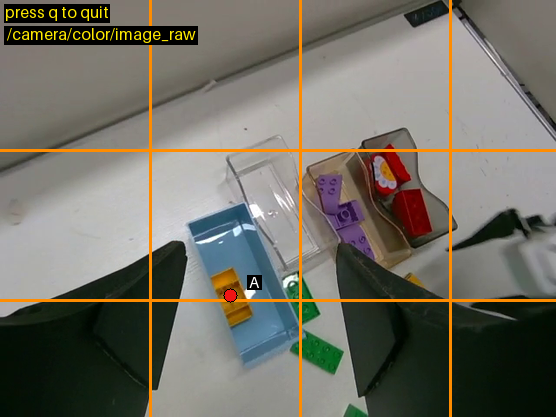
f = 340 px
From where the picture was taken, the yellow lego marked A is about 15.7 inches away.
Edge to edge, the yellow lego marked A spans 1.2 inches.
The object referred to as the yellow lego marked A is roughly 2.4 inches long.
